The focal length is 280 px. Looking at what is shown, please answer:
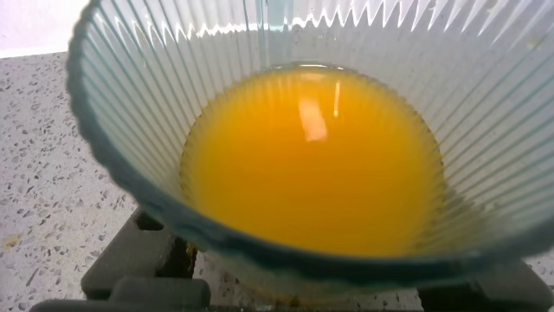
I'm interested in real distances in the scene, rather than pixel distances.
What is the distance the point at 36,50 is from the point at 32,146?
0.306 feet

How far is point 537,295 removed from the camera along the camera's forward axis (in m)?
0.063

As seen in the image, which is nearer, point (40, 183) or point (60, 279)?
point (60, 279)

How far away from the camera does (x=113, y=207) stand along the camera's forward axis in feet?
0.464

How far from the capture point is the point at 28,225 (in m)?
0.137

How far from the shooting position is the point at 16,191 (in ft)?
0.481

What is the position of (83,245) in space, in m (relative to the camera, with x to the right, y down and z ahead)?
(-0.090, 0.041, 0.131)

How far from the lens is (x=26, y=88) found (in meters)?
0.187

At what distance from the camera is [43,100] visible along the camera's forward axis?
0.182 m

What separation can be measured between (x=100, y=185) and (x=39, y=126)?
0.215 feet

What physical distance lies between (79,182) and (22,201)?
0.092 feet

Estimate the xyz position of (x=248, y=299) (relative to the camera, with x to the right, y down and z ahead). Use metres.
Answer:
(-0.011, 0.059, 0.119)

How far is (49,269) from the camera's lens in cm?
12.6

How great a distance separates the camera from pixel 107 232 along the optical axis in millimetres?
134

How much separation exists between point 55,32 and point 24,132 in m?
0.086

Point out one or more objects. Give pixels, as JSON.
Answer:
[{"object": "cup", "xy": [121, 103]}, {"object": "liquid", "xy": [312, 173]}]
